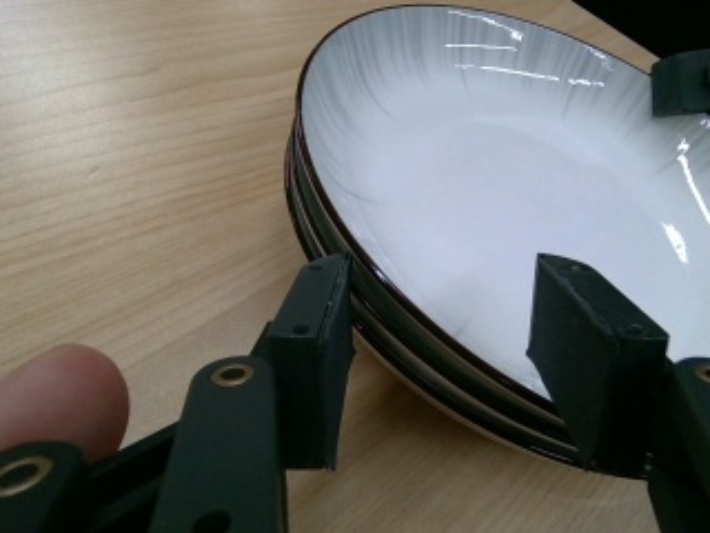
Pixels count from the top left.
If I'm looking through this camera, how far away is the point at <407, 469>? 12.8 cm
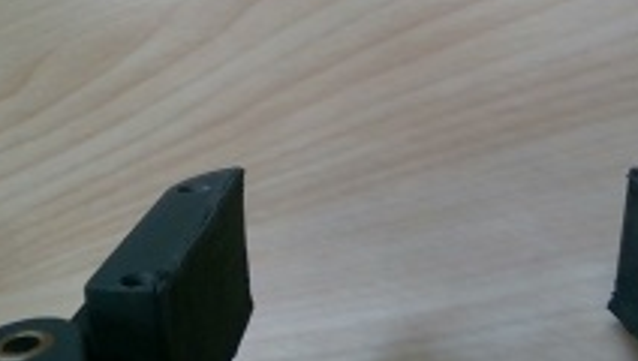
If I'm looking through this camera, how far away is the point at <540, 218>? 12.2 cm
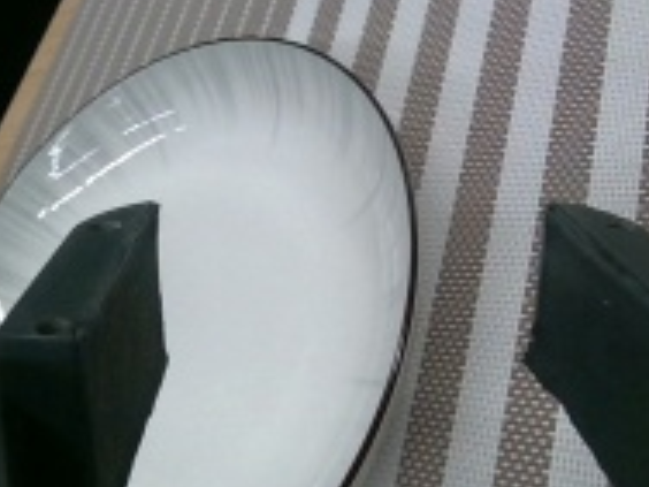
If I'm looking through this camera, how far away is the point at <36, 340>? 6.9 cm
